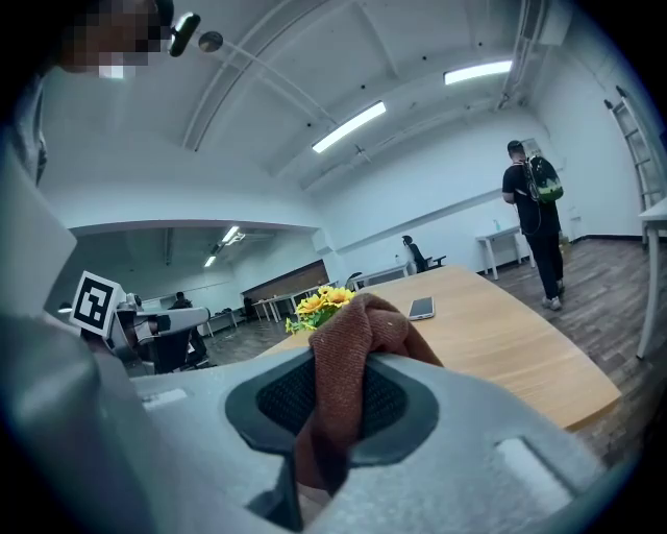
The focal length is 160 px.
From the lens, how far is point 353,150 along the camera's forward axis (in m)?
2.810

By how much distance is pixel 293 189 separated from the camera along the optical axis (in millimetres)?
3330

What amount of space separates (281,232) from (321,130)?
321.0 cm

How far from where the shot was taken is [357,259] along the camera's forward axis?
3770 millimetres

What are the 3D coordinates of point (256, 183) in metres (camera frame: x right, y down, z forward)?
(-1.466, -1.568, 2.519)

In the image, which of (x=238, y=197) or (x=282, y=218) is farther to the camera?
(x=282, y=218)

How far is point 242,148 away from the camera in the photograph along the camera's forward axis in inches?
82.36

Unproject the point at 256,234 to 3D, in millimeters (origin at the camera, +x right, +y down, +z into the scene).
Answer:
(-2397, -1017, 4400)

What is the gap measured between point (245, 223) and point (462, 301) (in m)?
2.770

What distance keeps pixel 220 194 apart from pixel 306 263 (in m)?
2.885

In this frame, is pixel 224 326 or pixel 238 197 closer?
pixel 238 197

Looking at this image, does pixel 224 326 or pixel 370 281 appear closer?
pixel 370 281

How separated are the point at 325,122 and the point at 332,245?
264.8cm

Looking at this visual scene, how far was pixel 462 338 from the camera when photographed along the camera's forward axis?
0.265 metres

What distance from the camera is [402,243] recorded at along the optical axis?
317.4 centimetres

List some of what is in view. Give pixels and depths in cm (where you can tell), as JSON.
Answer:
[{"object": "cloth", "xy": [349, 377]}, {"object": "potted plant", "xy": [321, 306], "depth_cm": 34.4}]

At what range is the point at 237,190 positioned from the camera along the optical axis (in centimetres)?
215.8

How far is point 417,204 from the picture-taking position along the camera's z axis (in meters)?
2.834
